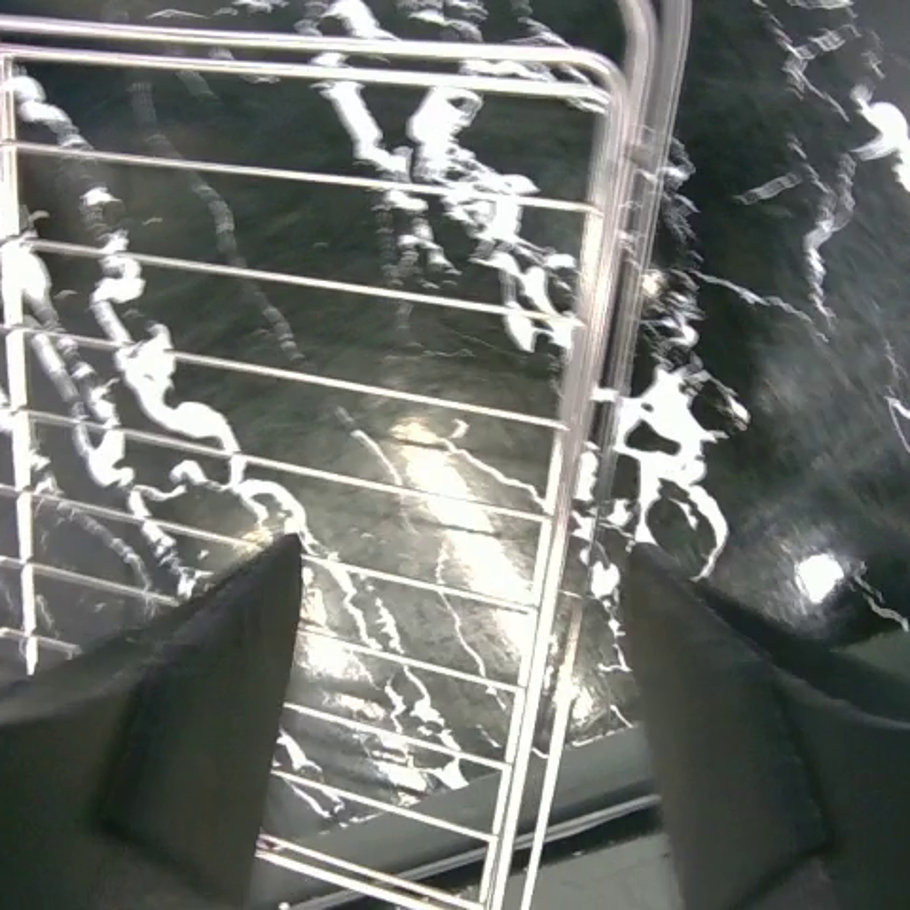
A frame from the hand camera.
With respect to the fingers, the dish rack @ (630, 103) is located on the right.
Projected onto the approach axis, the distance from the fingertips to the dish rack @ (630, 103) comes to 13.3 centimeters.
